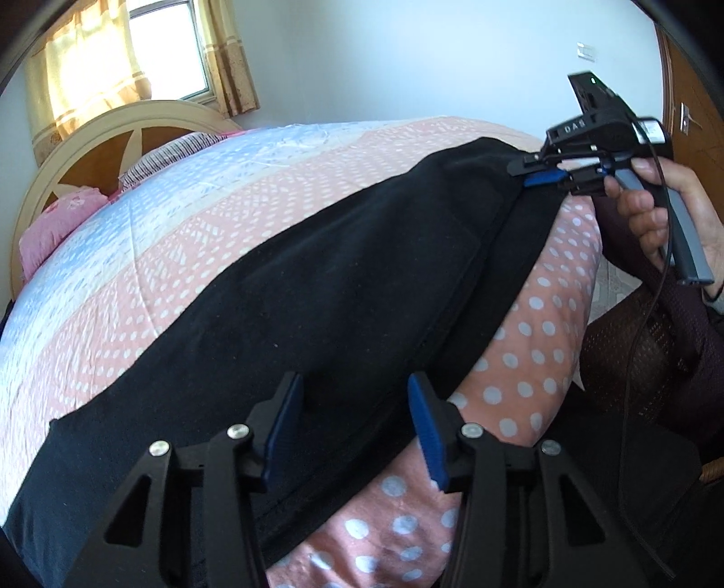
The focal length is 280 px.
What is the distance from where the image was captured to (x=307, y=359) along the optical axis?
0.437 feet

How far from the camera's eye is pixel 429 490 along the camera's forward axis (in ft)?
0.313

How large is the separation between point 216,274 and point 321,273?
0.339 feet

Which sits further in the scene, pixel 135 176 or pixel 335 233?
pixel 135 176

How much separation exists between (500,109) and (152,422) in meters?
1.541

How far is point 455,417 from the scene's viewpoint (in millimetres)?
85

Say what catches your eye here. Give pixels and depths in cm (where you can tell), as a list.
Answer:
- bed (190, 217): 35.1 cm
- curved headboard (113, 130)
- curtained window (158, 49)
- black pants (344, 290): 15.7 cm

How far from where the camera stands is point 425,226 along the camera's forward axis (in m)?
0.188

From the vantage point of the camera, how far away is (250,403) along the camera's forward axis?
4.75 inches

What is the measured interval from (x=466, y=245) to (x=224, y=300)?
167 millimetres

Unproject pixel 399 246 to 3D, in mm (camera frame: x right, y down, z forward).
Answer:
(30, -41, 177)

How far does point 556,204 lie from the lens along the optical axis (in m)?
0.228

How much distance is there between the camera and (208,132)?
1.370 meters

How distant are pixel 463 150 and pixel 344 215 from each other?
0.609ft

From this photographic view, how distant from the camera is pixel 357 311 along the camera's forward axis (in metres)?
0.148

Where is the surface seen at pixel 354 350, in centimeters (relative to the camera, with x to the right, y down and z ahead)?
(0.0, 2.0, 13.5)

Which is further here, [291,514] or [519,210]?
[519,210]

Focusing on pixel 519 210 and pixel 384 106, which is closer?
pixel 519 210
